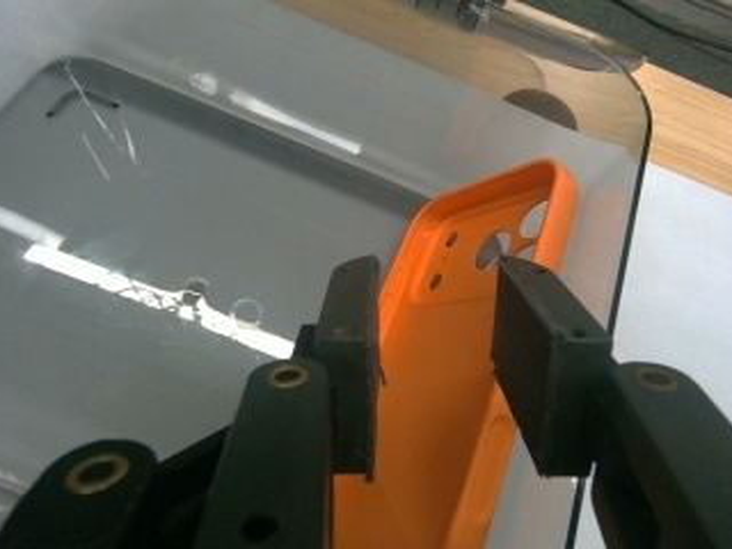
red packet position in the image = No red packet in this image.
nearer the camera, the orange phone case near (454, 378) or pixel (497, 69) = The orange phone case near (454, 378).
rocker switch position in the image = Not in frame.
